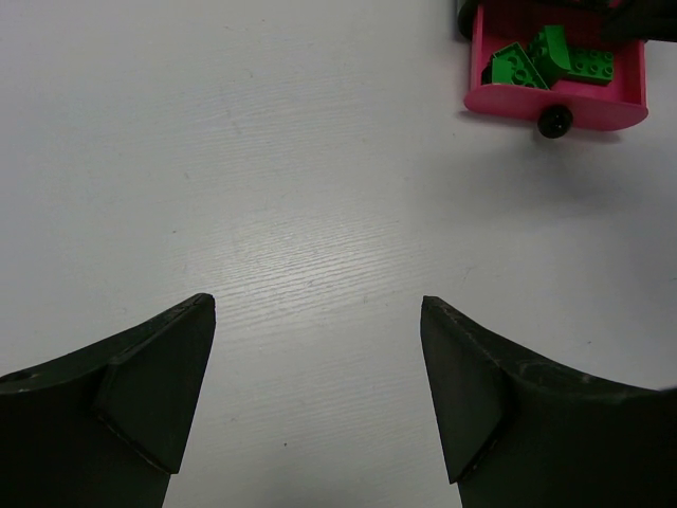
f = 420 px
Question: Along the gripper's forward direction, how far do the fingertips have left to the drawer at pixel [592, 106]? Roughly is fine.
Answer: 28 centimeters

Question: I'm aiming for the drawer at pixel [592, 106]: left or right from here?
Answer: Right

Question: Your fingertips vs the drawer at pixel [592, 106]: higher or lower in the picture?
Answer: Lower

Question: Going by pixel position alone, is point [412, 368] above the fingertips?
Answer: No

